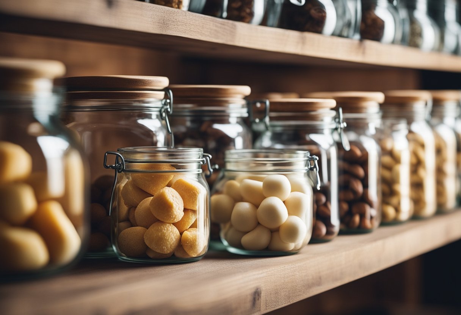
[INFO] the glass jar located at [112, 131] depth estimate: 35 inches
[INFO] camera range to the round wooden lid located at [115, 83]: 34 inches
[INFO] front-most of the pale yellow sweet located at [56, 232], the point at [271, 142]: the pale yellow sweet located at [56, 232]
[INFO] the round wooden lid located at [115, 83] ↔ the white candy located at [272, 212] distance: 8 inches
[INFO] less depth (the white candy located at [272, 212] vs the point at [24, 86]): the point at [24, 86]
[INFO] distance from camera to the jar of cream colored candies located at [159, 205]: 32 inches
